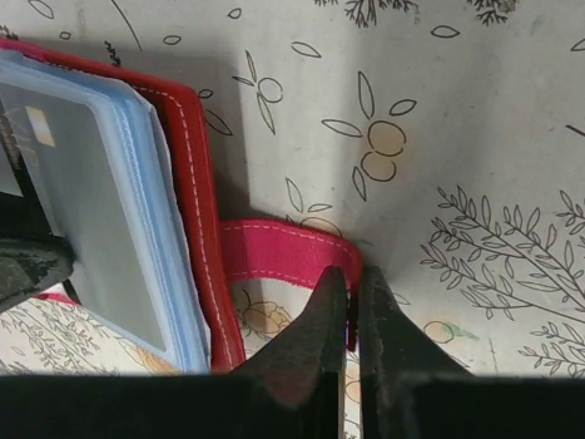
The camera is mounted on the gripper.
farther item, pixel (53,301) vs pixel (533,309) - pixel (53,301)
